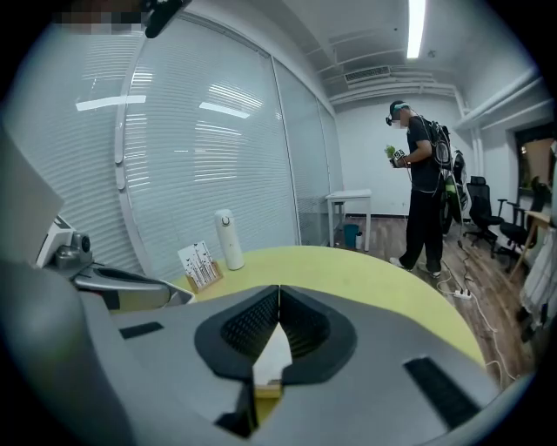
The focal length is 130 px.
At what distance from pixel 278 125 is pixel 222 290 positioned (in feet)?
3.711

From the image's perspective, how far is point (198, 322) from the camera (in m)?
0.045

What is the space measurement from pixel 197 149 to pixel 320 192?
1383 millimetres

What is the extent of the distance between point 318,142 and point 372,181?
1.572m

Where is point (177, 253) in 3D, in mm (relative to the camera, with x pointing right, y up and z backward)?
(-432, -137, -469)

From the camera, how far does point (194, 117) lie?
461mm

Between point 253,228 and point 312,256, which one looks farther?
point 253,228

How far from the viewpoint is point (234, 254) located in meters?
0.404

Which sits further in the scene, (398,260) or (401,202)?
(401,202)

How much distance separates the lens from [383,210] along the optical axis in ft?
7.492

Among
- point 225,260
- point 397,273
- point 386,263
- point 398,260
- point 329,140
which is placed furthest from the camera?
point 329,140

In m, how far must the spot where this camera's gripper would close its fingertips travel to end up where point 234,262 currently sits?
0.344

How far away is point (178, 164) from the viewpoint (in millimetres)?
452

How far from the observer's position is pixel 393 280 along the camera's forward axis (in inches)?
9.65

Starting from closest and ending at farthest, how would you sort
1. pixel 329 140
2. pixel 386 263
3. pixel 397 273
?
pixel 397 273 < pixel 386 263 < pixel 329 140

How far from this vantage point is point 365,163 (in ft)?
7.279

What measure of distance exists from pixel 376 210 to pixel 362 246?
51.27 inches

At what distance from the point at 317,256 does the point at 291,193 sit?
752 millimetres

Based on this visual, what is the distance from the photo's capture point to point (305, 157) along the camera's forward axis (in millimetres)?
1245

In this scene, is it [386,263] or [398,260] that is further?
[398,260]

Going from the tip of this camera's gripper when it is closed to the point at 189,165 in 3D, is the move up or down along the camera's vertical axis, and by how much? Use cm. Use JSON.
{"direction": "up", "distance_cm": 29.3}

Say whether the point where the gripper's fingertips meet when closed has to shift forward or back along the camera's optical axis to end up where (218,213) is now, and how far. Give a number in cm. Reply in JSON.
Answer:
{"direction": "forward", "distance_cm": 26.6}

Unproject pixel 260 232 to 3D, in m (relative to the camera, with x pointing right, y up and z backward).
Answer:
(-0.119, -0.074, -0.846)

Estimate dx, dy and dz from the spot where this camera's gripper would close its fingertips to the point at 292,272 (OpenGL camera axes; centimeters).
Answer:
(4.7, -9.8, -26.3)

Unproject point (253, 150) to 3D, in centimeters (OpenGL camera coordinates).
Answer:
(-15.8, 43.9, -75.6)

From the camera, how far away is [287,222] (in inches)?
42.26

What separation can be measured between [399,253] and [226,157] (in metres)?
2.024
